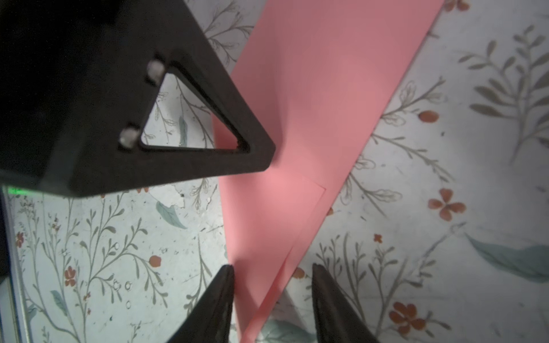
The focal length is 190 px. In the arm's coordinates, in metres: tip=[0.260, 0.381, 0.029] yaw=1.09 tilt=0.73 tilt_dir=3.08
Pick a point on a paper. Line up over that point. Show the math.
Paper: at (326, 56)
Going straight down, the gripper lands at: (278, 269)
Gap right in the picture ~ 0.033 m
Gap up in the picture ~ 0.112 m
Picture right, in the arm's axes = (cos(yaw), sin(yaw)) = (cos(1.09), sin(1.09)) = (0.462, 0.887)
Picture up, in the arm's axes = (-sin(yaw), cos(yaw)) = (-0.887, 0.462)
Move = gap right * picture right + gap up * picture up = 0.033 * (0.462, 0.887) + 0.112 * (-0.887, 0.462) = (-0.084, 0.081) m
Target = tip + move = (0.260, 0.381) + (-0.084, 0.081) = (0.176, 0.462) m
Distance to move = sqrt((-0.084)**2 + 0.081**2) = 0.117 m
Lined up already (within 0.02 m)? 0.117 >= 0.02, so no
